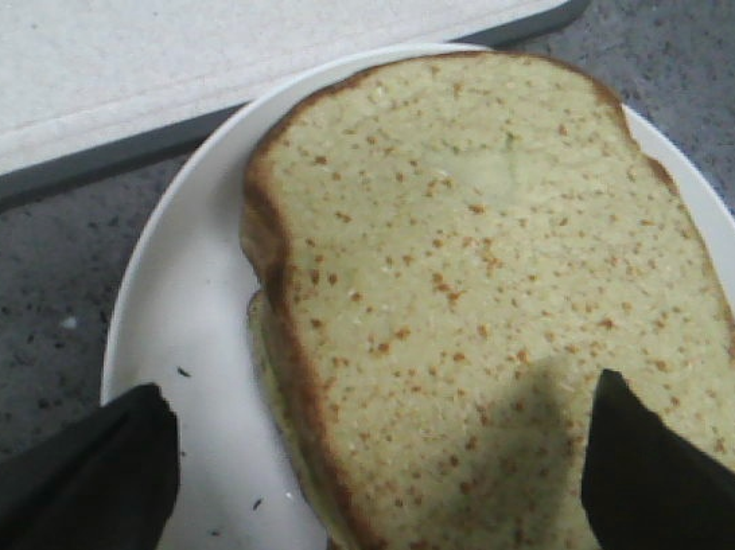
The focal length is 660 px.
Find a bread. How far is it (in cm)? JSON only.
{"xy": [467, 242], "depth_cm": 14.3}
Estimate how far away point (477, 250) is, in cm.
14.3
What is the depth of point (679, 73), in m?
0.23
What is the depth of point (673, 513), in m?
0.09
